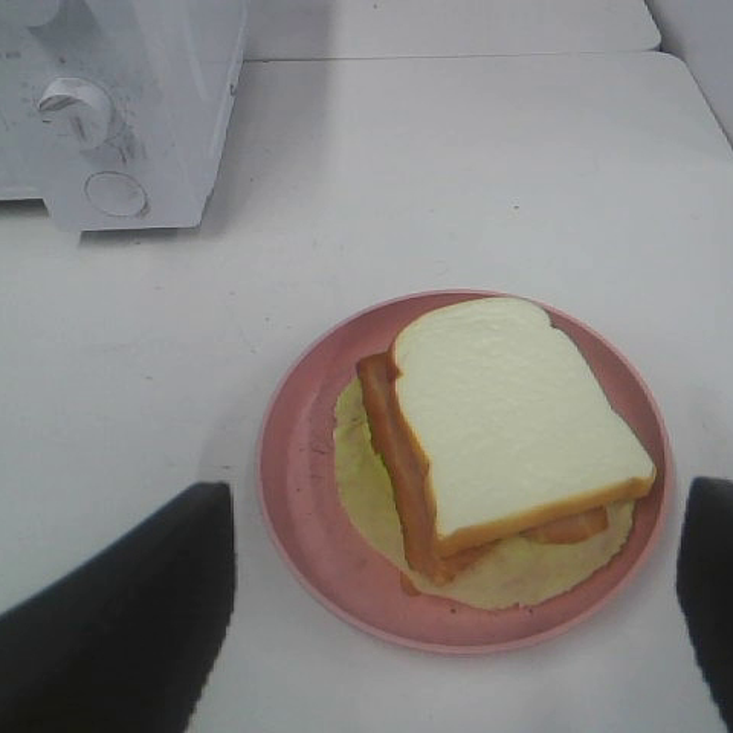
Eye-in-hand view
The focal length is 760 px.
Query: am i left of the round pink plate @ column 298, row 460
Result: No
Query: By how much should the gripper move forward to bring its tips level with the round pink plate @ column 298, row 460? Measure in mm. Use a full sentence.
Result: Measured along the approach axis, the fingertips are short of the round pink plate @ column 298, row 460 by 256mm.
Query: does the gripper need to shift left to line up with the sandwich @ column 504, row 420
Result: No
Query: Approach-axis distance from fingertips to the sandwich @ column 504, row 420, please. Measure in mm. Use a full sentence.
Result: Projected onto the approach axis, the distance from the fingertips to the sandwich @ column 504, row 420 comes to 232mm.
